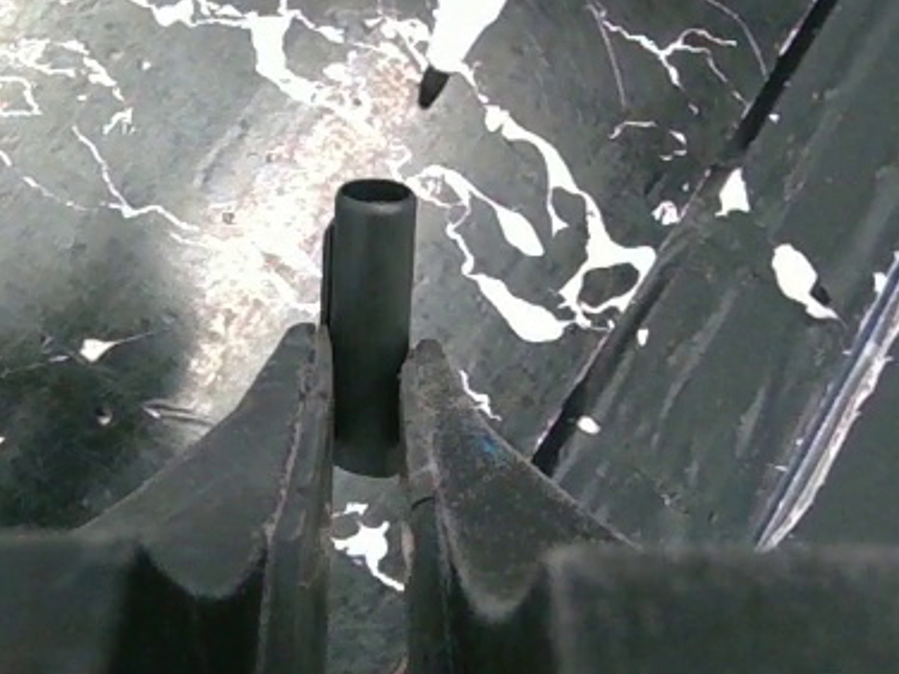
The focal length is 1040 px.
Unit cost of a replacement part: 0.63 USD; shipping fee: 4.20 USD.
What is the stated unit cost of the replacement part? The stated unit cost of the replacement part is 0.63 USD.
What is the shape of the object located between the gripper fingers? A hollow cylinder
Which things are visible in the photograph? Gripper fingers, dark cylindrical object, white-tipped object, marble-patterned surface
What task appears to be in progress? Grasping a small item with a gripper
